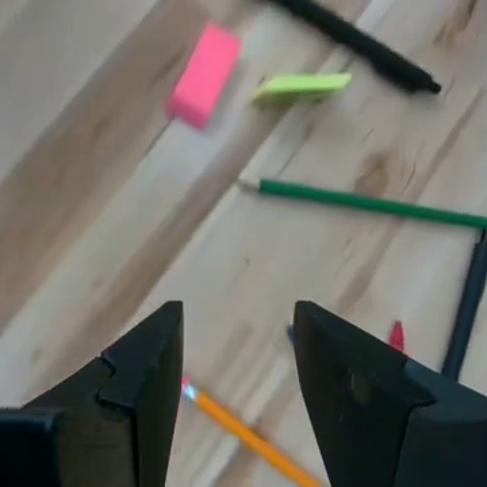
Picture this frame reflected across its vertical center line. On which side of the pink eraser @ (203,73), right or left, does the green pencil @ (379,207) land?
left

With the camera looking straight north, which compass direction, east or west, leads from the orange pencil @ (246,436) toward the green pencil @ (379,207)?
east

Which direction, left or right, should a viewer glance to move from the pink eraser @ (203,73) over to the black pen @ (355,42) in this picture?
right

